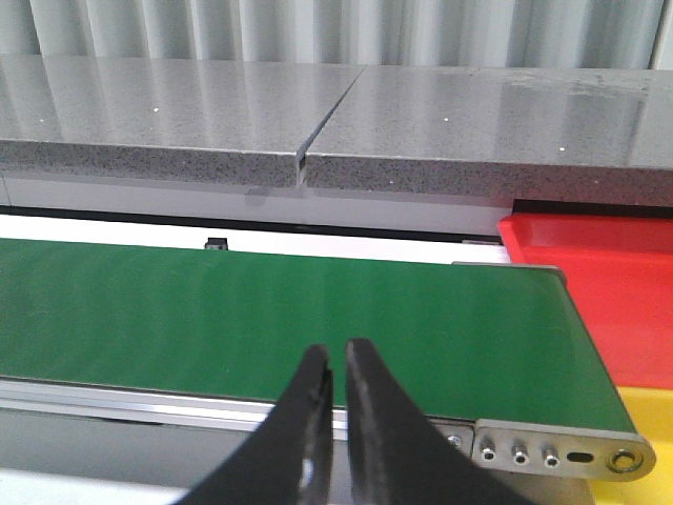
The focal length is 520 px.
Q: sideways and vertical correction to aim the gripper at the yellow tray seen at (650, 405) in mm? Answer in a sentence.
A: Shift 190 millimetres to the right and 136 millimetres down.
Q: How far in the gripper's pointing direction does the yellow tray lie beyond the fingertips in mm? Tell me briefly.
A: 168 millimetres from the fingertips.
